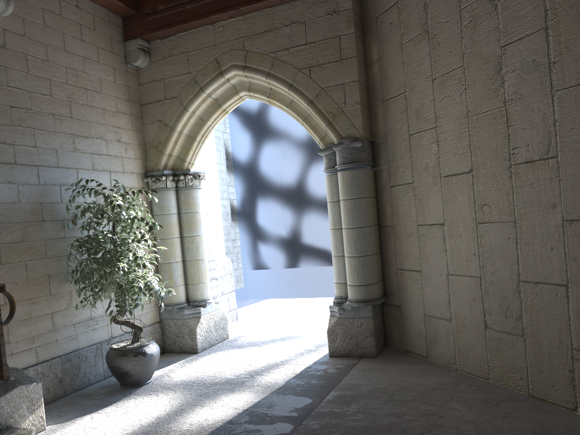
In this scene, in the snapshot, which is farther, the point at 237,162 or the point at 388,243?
the point at 237,162

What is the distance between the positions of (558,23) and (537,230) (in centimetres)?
107

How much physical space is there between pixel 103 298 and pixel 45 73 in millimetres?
1750

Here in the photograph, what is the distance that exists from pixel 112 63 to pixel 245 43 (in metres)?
1.21

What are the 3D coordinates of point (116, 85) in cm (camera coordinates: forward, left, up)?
(449, 155, 139)

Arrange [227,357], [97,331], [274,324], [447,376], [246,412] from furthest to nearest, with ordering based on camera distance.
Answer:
[274,324] > [227,357] > [97,331] > [447,376] > [246,412]

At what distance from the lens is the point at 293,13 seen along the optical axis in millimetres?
4118

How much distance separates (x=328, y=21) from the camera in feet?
13.1

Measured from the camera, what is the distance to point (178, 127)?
15.2 feet

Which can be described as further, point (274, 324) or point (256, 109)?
point (256, 109)

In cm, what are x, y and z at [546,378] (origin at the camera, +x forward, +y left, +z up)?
(282, -144, -77)

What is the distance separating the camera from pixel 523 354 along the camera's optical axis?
2.95 meters

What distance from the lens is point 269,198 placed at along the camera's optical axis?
637 centimetres

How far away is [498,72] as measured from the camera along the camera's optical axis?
2921mm

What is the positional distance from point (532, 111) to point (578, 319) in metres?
1.13

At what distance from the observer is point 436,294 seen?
11.9 feet

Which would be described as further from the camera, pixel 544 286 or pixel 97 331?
pixel 97 331

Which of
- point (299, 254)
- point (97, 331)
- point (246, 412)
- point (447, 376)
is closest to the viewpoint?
point (246, 412)

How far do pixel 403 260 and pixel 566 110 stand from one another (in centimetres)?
173

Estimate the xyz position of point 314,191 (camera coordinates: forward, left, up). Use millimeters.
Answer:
(6132, -294, 601)

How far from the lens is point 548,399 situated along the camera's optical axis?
2818mm

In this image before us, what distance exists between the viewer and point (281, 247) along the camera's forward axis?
6.36 m

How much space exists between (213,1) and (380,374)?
332 centimetres
